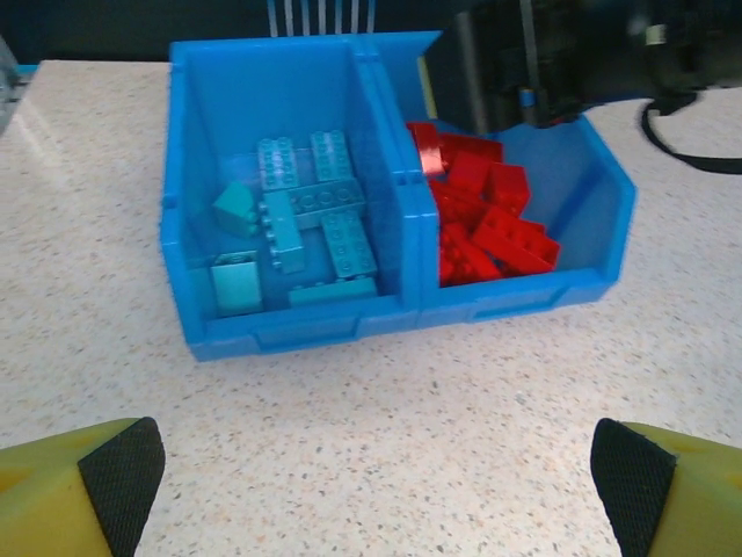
(1) Pushing a blind up over this picture from the bottom, which disappears first: the light blue studded brick located at x=351, y=254 or the light blue lego located at x=333, y=167?
[a] the light blue studded brick
[b] the light blue lego
Solution: [a] the light blue studded brick
(2) If this picture were projected onto a screen, which side would the shallow blue plastic tray located at x=246, y=92 be on for the audience in front: left or right?
[a] right
[b] left
Solution: [b] left
(3) The shallow blue plastic tray located at x=246, y=92 would fall on which page of a book spread, right or left, if the image is printed mirrored?
[a] left
[b] right
Solution: [b] right
